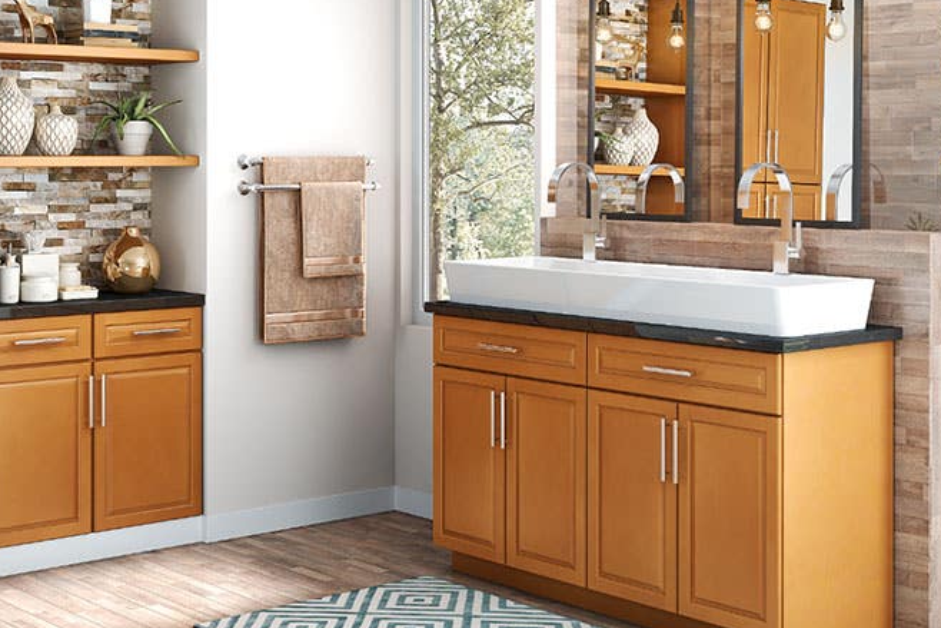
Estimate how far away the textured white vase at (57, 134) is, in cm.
547.3
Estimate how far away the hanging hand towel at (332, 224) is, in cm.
596.9
